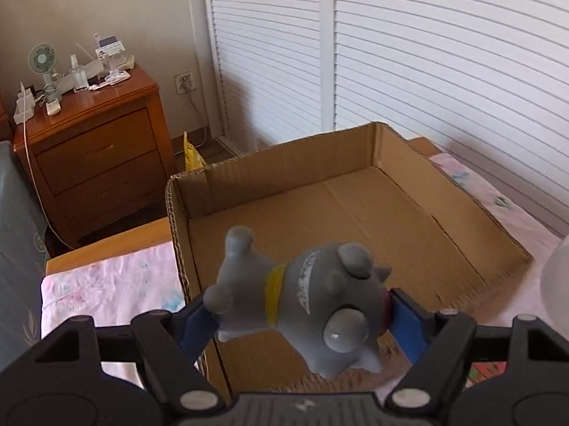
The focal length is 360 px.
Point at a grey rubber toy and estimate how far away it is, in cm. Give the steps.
Pixel: (326, 299)
Edges: (205, 290), (387, 317)
Span in the image = √((387 − 205)² + (317 − 290)²) = 184 px
Real span ≈ 6.7 cm
Depth = focal length × real span ÷ span in the image = 360 × 6.7 ÷ 184 = 13.1 cm
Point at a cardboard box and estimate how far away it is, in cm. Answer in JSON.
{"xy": [358, 184], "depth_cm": 42.2}
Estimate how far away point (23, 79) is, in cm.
91.3
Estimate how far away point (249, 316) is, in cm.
12.5
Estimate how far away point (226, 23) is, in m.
1.15
